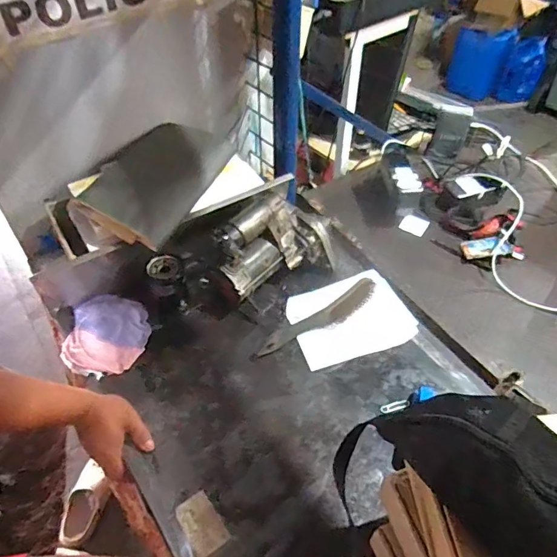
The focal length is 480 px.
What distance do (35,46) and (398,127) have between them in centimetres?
84.6

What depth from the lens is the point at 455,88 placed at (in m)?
2.511

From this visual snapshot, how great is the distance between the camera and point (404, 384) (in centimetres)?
77.3

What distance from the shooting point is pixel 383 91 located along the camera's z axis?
1081 mm

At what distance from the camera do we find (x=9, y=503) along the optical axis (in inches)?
40.10

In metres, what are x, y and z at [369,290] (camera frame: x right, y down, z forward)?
(0.161, 0.021, 0.853)

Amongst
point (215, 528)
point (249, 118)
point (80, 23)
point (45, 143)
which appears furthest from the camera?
point (249, 118)

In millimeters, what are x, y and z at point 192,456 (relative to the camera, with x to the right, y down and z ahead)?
(-125, 258, 696)

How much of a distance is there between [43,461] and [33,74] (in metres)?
0.750

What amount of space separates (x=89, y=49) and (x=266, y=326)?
1.700 ft

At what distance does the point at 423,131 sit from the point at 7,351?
164.5 centimetres

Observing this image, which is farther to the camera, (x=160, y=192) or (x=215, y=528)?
(x=160, y=192)

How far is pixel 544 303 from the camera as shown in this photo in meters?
0.858

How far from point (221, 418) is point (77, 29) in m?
0.616

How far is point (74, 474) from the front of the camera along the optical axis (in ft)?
4.631

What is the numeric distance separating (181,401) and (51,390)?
0.192 m

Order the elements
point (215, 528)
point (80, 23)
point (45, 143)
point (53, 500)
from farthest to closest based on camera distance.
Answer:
point (53, 500) > point (45, 143) > point (80, 23) > point (215, 528)

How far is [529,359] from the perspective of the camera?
78.4 centimetres

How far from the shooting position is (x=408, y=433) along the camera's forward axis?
18.40 inches

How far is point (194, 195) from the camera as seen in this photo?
81.2 cm

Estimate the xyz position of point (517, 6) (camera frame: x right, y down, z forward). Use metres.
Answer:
(1.098, -1.251, 2.203)

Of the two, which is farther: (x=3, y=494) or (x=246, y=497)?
(x=3, y=494)

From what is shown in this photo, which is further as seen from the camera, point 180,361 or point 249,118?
point 249,118
